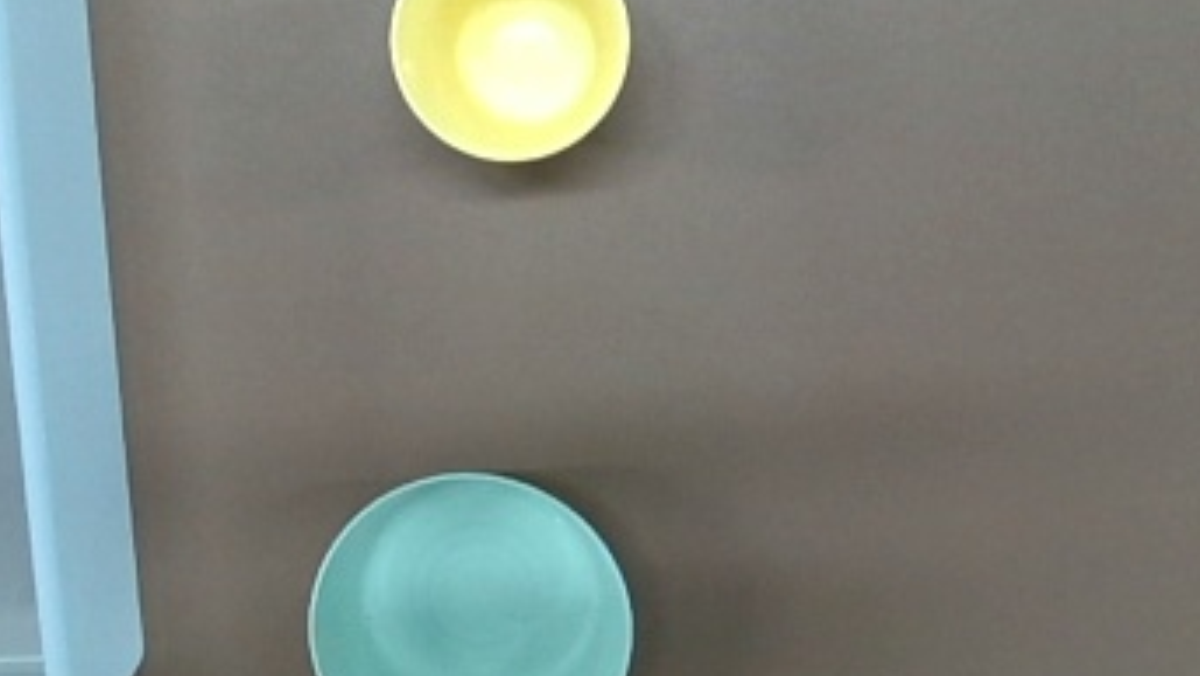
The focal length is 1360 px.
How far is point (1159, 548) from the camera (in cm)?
53.6
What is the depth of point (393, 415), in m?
0.534
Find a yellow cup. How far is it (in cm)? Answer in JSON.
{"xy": [512, 29], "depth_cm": 51.0}
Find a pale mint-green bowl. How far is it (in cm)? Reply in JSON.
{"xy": [474, 607], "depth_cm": 54.4}
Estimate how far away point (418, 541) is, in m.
0.540
